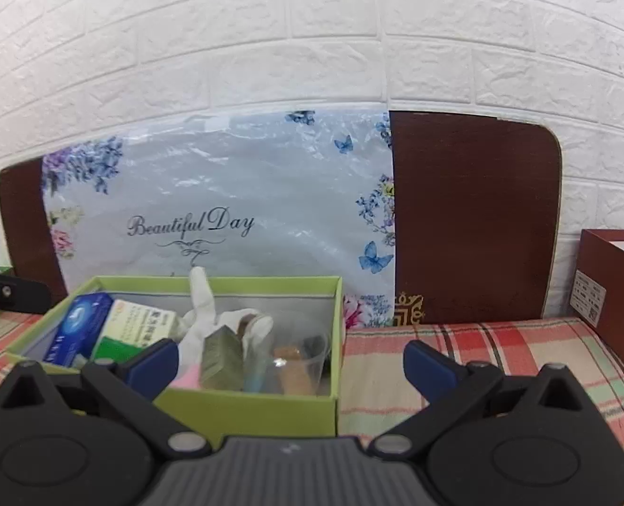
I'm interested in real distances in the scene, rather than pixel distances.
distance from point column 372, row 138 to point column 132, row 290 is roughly 301 millimeters
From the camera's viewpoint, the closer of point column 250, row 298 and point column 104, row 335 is point column 104, row 335.
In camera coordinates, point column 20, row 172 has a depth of 404 millimeters.
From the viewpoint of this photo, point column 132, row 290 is 342 millimeters away.
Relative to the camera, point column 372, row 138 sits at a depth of 342 millimeters.
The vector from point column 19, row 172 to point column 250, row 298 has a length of 447 millimeters.
